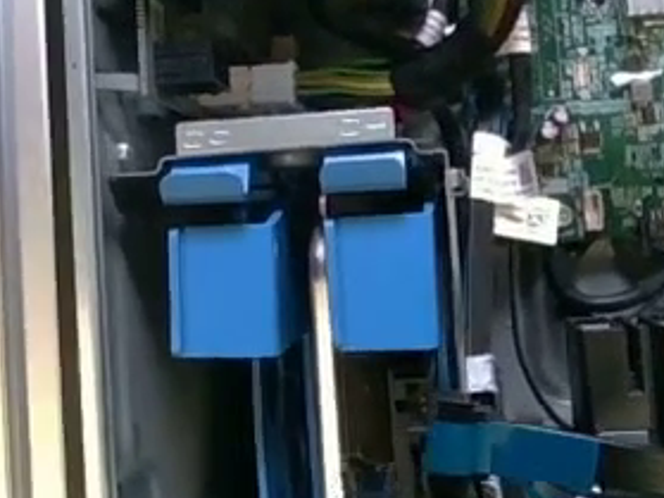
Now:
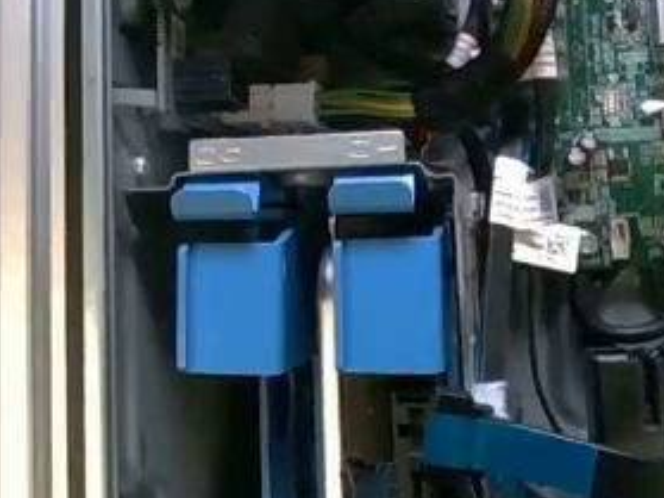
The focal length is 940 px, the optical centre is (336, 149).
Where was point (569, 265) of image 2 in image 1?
[549, 237]
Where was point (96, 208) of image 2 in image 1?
[84, 195]
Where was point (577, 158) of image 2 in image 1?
[549, 132]
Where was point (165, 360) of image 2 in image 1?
[155, 345]
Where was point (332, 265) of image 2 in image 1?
[323, 245]
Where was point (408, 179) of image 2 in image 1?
[399, 156]
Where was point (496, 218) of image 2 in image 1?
[476, 192]
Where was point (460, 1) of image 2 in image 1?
out of view
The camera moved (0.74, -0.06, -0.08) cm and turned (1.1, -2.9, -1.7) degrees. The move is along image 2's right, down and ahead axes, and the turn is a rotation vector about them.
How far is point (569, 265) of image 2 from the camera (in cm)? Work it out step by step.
Match in image 1: (549, 237)
Lens distortion: small
Corrected for the turn = (549, 237) rotated by (-1.1, 2.9, 1.7) degrees = (597, 264)
Parallax in x = 597 - 569 = 28 px
Pixels from centre = 597 - 336 = 261 px
Depth = (focal length · move right - pixels from centre · move ahead) / parallax = (940 · 0.74 - 261 · (-0.08)) / 28 = (695.6 - (-20.88)) / 28 = 716.48 / 28 = 25.6 cm
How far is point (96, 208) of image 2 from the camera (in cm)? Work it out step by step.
Match in image 1: (84, 195)
Lens distortion: small
Corrected for the turn = (84, 195) rotated by (-1.1, 2.9, 1.7) degrees = (133, 206)
Parallax in x = 133 - 96 = 37 px
Pixels from centre = 133 - 336 = -203 px
Depth = (focal length · move right - pixels from centre · move ahead) / parallax = (940 · 0.74 - (-203) · (-0.08)) / 37 = (695.6 - 16.24) / 37 = 679.36 / 37 = 18.4 cm
